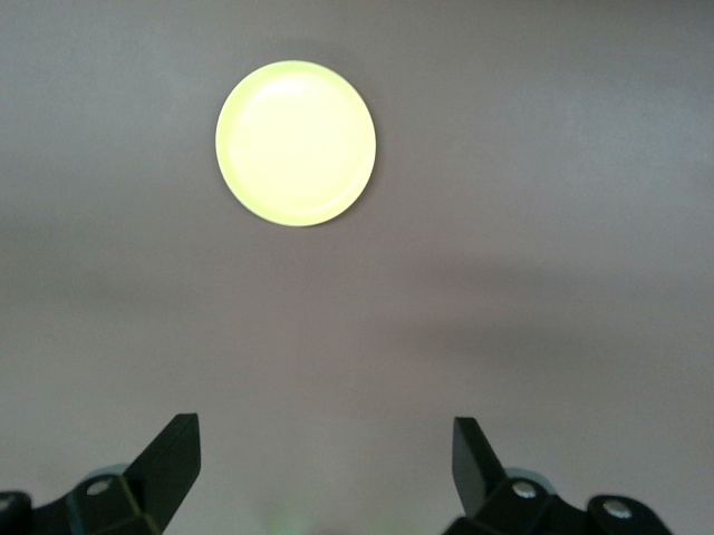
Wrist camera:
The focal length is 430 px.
(1) Depth reading at the point at 84,172? Use meters. Just the number.
Solution: 0.521
(2) Quick one: depth of the spot @ 536,280? Use meters. Just the number.
Solution: 0.558
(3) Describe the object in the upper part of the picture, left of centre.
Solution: It is a round, pale yellow-green object that looks like a plate or shallow dish.
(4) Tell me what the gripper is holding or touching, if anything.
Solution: Nothing.
(5) What is the depth value of the yellow plate @ 296,144? Use meters. Just the number.
Solution: 0.512
(6) Is the point at 132,152 less than 1 m from the camera? Write 1 for yes and 0 for no.
Solution: 1
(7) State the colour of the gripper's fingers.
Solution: Black.
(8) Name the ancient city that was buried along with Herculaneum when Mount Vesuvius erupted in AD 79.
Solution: Pompeii was buried by that eruption.
